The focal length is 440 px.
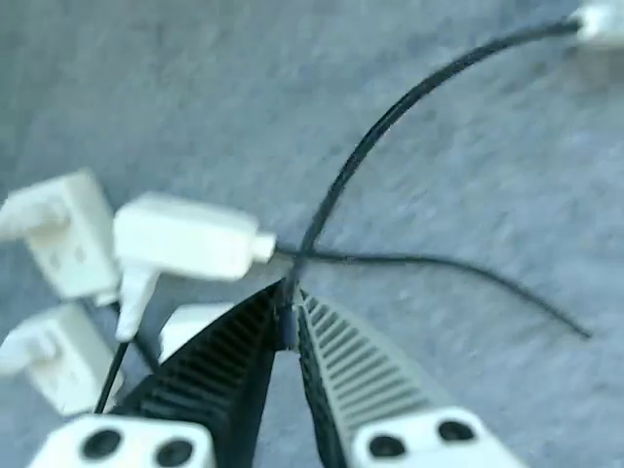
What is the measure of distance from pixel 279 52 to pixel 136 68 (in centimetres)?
5.6

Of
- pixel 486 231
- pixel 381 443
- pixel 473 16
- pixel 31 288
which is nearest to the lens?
pixel 381 443

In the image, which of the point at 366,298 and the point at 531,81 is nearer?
the point at 531,81

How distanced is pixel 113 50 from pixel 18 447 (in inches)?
8.62

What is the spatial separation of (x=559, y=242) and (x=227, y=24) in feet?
0.492

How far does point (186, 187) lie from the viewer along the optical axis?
7.20 inches

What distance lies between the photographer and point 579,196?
16.6cm

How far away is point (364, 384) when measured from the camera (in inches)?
3.54

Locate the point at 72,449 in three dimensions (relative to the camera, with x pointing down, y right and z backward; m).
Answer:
(0.033, -0.037, -0.069)

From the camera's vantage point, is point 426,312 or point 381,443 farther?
point 426,312

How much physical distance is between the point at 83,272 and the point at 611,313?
216 millimetres

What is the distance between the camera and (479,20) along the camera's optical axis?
0.150 meters

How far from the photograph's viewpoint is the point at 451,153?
0.166m

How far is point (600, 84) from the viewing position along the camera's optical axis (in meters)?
0.152

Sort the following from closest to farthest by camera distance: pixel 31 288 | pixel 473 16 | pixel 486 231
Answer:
pixel 473 16, pixel 486 231, pixel 31 288

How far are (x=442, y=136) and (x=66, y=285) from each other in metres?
0.162

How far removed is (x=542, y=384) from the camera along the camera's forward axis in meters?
0.195

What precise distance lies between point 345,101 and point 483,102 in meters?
0.049

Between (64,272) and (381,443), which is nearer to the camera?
(381,443)

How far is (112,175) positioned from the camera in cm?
18.5

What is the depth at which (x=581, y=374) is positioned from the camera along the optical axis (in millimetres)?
192

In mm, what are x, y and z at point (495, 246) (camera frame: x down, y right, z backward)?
(4, 74, -176)

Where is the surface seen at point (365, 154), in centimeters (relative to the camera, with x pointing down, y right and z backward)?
(-3.1, 2.0, -16.6)
